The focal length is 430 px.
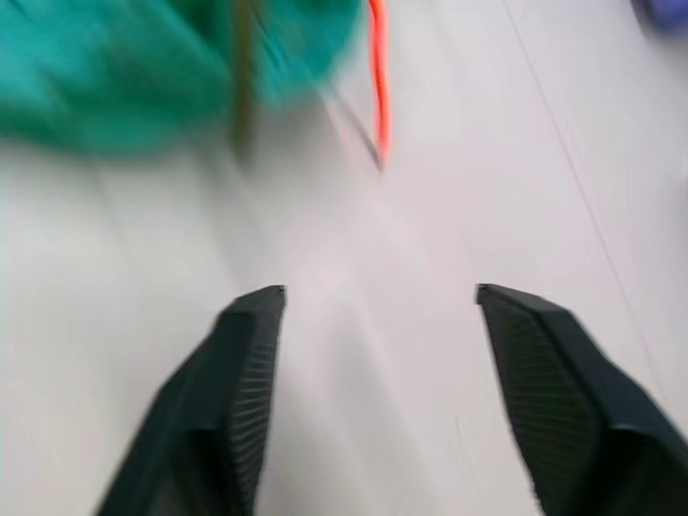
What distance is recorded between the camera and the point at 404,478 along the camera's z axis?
175mm

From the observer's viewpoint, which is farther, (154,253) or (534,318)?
(154,253)

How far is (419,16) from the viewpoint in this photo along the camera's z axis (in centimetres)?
23.7

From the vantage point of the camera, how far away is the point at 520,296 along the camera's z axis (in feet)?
0.288

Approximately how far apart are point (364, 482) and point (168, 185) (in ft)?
0.441

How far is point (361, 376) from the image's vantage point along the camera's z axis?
17.7cm

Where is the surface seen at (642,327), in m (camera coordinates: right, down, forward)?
(0.221, 0.051, 0.309)

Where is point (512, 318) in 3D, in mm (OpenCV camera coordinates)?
(34, 12, 84)

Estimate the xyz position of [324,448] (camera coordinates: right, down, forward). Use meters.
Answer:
(-0.006, 0.072, 0.161)

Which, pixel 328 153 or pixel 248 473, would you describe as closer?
pixel 248 473

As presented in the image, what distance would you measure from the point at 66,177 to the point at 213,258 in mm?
52

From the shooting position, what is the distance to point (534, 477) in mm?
73

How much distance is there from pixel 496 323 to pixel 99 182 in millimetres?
125

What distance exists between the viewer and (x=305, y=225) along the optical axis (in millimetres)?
177

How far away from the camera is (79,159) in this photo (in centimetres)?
13.3

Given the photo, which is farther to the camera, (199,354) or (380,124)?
(380,124)

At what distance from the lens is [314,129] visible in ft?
0.603

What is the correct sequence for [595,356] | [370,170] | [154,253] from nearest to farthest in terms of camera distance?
1. [595,356]
2. [154,253]
3. [370,170]

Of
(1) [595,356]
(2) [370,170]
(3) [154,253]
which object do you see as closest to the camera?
(1) [595,356]

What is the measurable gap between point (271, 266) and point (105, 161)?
0.067 metres

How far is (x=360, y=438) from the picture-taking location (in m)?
0.170

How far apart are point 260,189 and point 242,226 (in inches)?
0.66

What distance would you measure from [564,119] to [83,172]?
0.310 m
